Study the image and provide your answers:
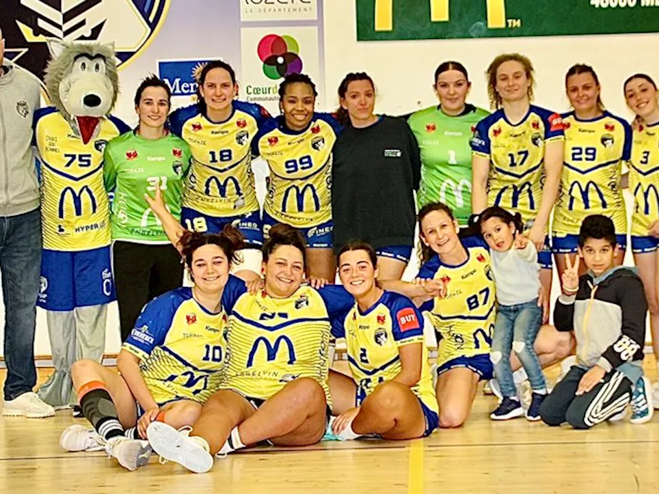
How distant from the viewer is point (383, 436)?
4448 mm

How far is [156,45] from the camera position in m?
7.10

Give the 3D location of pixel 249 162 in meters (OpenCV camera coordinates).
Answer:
(-0.42, -0.44, 5.61)

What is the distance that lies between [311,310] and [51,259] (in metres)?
1.78

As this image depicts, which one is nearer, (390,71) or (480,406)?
(480,406)

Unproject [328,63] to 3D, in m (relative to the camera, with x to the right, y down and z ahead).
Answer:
(-0.01, -1.21, 7.02)

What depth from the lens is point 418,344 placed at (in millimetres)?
4407

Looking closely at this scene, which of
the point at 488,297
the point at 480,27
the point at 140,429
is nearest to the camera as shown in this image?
the point at 140,429

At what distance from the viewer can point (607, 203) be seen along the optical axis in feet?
17.8

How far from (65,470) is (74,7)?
3890 mm

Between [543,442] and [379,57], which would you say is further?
[379,57]

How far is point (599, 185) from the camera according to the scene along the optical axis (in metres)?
5.42

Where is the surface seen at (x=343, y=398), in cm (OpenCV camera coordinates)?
(6, 66, 467)

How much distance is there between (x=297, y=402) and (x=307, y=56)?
11.3ft

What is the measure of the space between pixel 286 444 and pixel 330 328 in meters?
0.54

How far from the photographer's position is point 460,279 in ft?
16.2

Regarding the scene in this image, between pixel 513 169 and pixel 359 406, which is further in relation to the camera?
pixel 513 169

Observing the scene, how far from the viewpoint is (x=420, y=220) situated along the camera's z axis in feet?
16.2

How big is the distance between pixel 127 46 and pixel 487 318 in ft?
11.1

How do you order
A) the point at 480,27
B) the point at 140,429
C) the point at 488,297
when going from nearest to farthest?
the point at 140,429 < the point at 488,297 < the point at 480,27

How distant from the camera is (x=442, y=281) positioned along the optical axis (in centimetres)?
494

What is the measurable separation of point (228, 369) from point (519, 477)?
133cm

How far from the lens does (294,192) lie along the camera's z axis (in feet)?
18.1
